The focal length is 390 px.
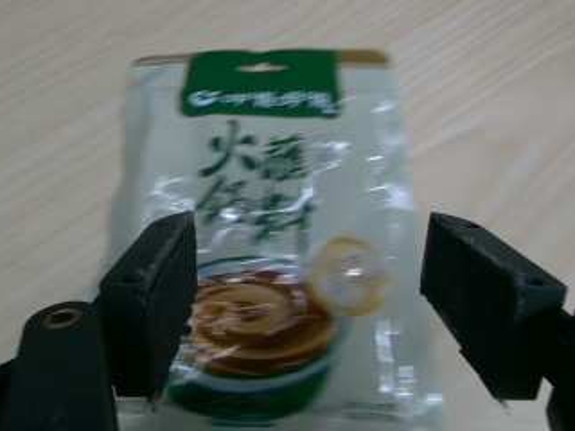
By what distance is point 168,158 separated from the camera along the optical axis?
170mm

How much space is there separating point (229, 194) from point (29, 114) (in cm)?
12.0

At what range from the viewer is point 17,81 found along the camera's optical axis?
201 millimetres

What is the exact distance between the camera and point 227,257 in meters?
0.148

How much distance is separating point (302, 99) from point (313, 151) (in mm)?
29

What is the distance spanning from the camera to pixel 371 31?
0.662 feet

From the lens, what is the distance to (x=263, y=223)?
153 mm

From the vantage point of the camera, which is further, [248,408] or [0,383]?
[248,408]

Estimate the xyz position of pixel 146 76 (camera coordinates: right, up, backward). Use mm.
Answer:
(-71, 70, -195)

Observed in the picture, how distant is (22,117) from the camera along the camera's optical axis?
0.191 m

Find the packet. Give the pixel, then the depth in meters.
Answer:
[283,180], 0.160 meters

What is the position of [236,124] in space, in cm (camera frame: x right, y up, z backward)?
(-2.3, 4.0, -17.2)

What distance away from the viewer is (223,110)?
0.579 ft

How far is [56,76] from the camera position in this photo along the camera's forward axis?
20.1 cm

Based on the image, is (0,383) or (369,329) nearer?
(0,383)

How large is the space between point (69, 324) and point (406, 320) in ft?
0.382

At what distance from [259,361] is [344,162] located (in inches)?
3.41

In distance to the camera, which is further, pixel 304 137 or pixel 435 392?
pixel 304 137
